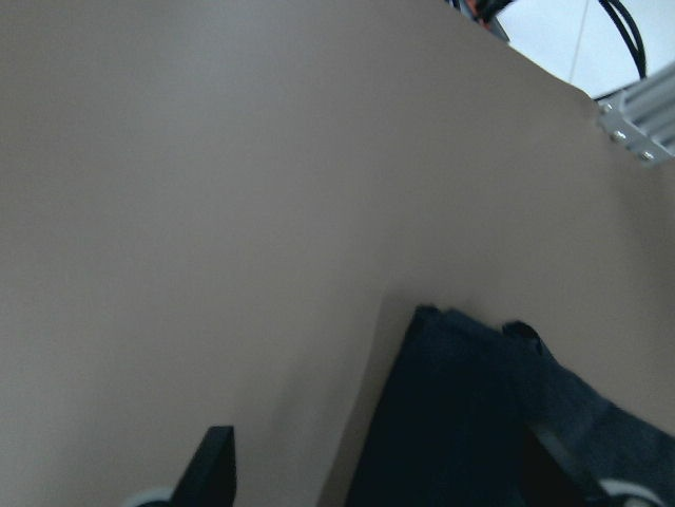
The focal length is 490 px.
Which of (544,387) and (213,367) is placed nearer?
(213,367)

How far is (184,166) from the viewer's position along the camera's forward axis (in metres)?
0.292

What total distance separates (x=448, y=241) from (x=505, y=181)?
2.95 inches

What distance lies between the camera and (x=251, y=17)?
34.0cm

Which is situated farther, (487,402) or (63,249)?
(487,402)

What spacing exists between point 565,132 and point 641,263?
0.119 metres

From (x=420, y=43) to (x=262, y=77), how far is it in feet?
0.437

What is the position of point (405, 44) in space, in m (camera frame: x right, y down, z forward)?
(0.052, -0.161, 0.375)

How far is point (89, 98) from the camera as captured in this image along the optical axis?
0.287 meters

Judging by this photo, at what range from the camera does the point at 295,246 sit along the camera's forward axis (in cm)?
29.6

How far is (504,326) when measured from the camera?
32.0 cm

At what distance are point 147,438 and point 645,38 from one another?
0.700 metres

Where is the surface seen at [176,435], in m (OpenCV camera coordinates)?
(-0.077, 0.085, 0.233)

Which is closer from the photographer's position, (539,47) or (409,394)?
(409,394)

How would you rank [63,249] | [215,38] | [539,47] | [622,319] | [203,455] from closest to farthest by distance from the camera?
[203,455] < [63,249] < [215,38] < [622,319] < [539,47]

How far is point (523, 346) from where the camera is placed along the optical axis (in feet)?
1.022

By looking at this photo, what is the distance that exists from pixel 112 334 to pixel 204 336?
0.145 feet

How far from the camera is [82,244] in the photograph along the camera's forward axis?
0.258 metres

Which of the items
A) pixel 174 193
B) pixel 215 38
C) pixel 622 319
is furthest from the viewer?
pixel 622 319

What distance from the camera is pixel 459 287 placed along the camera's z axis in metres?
0.323

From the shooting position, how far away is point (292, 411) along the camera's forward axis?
25.5 centimetres

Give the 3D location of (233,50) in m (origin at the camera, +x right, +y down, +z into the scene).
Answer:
(-0.070, -0.138, 0.328)

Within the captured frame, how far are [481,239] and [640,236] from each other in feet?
0.491
